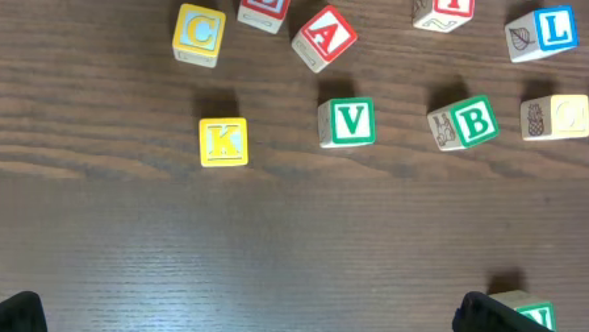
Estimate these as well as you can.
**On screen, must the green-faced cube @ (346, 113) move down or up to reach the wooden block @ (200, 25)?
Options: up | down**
up

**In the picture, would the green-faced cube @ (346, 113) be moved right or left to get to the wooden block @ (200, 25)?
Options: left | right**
left

